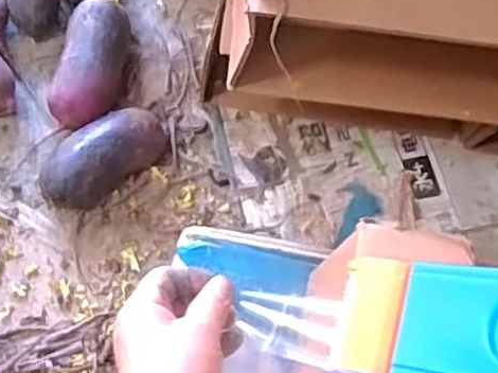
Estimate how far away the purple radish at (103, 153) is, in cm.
66.5
